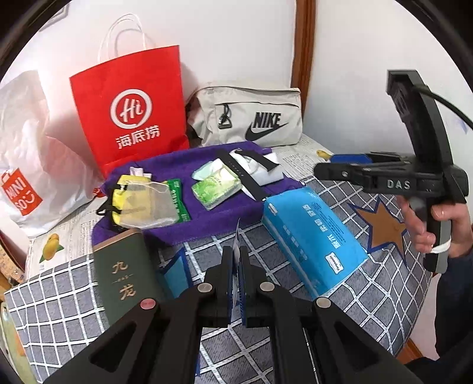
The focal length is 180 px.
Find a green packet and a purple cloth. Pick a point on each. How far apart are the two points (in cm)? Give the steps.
Green packet: pixel (217, 187), depth ≈ 30.2 cm
Purple cloth: pixel (179, 164), depth ≈ 38.9 cm
Difference across the image ≈ 11.2 cm
Depth difference = 38.9 - 30.2 = 8.7 cm
Straight-line distance = √(difference across the image² + depth difference²) = √(11.2² + 8.7²) = 14.2 cm
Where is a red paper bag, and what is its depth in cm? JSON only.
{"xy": [129, 99], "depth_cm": 26.6}
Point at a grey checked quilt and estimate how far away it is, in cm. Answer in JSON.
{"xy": [233, 352], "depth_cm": 16.1}
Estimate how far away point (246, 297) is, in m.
0.07
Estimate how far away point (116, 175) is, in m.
0.32
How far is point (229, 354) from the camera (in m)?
0.16
